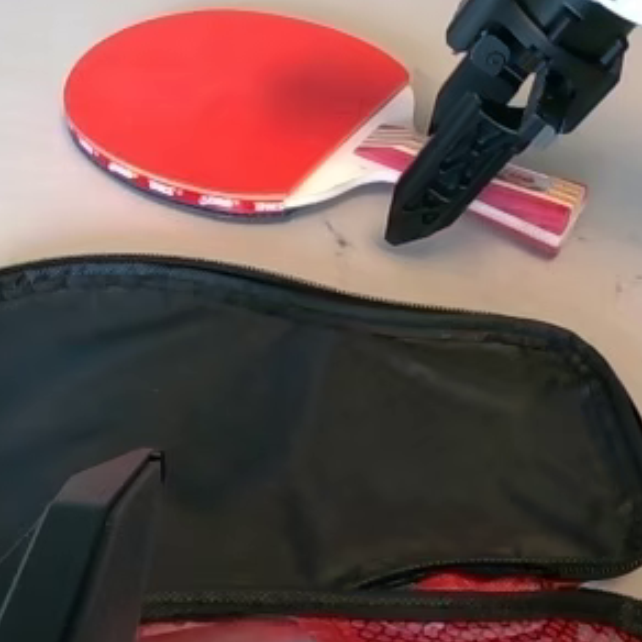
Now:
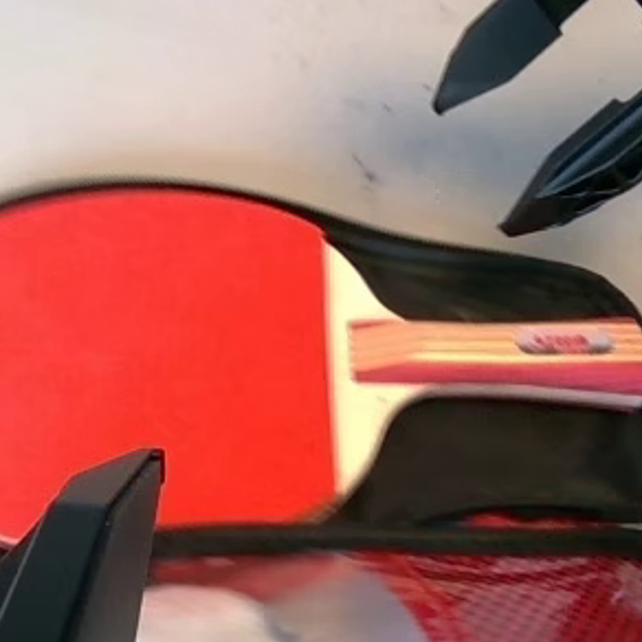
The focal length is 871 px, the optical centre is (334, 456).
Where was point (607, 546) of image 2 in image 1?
[568, 609]
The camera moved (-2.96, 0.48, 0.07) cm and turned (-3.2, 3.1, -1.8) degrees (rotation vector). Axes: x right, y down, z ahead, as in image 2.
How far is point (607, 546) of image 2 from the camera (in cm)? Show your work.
In image 1: (568, 609)
Lens distortion: small
Corrected for the turn = (568, 609) rotated by (3.2, -3.1, 1.8) degrees = (512, 564)
Shift in x = 512 − 607 = -95 px
Pixels from centre = 512 − 334 = 178 px
Depth = (focal length × move right − pixels from centre × move ahead) ÷ shift = (871 × (-2.96) − 178 × 0.07) ÷ (-95) = (-2578.16 − 12.46) ÷ (-95) = -2590.62 ÷ (-95) = 27.3 cm
